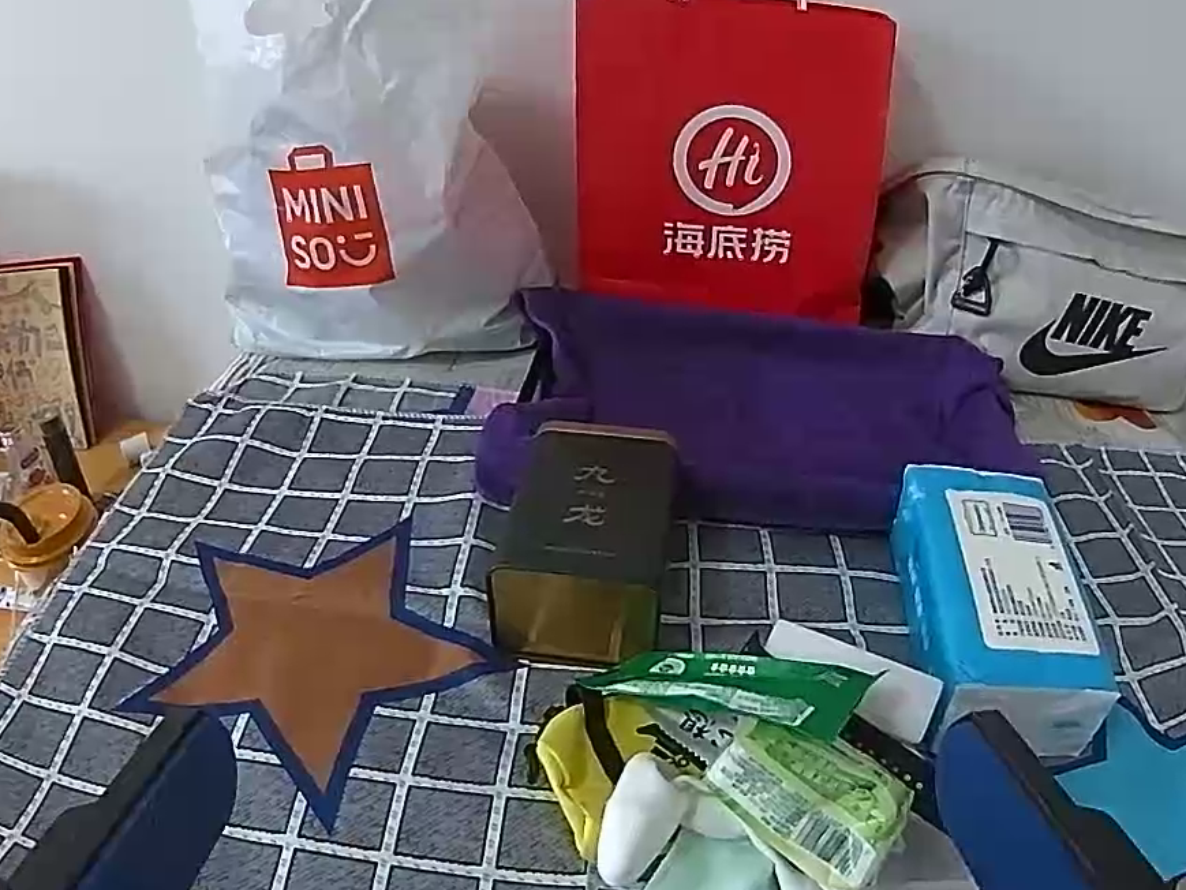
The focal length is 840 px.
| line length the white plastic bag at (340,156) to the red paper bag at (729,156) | 27.2 cm. |
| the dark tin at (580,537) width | 7.9 cm. |
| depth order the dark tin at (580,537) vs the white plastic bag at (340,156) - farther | The white plastic bag. |
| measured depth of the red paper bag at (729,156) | 56.9 cm. |
